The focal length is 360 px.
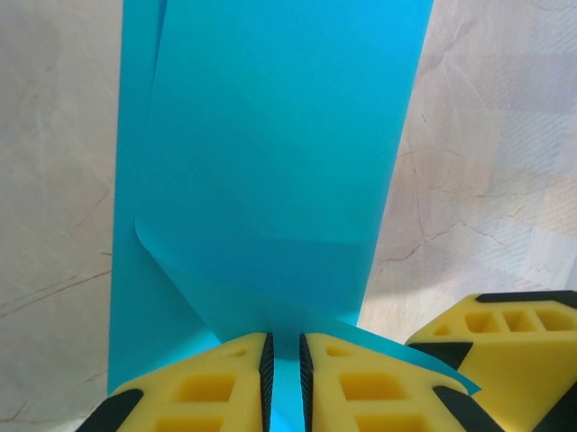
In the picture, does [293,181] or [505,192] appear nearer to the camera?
[293,181]

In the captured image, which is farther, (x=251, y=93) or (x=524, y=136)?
(x=524, y=136)

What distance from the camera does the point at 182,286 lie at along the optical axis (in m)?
0.090

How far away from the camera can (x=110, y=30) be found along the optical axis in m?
0.064

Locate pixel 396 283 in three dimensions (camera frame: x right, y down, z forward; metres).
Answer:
(0.052, 0.031, 0.164)

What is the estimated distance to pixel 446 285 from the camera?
0.205 m

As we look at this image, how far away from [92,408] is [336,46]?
11.3 centimetres

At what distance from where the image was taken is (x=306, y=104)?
0.099 m

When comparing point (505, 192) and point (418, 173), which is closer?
point (418, 173)

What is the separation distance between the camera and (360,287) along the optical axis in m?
0.143

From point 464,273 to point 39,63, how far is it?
0.752 ft

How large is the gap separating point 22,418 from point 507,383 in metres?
0.141

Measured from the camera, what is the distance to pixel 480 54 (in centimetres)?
15.3

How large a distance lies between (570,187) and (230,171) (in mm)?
376

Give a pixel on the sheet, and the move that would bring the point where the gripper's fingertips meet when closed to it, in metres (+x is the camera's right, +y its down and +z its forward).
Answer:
(271, 162), offset (-0.004, -0.050, 0.004)

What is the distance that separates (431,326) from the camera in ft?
0.415

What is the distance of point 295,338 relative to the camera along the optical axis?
97 mm

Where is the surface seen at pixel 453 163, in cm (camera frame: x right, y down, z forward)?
(8.0, -2.5, 16.6)
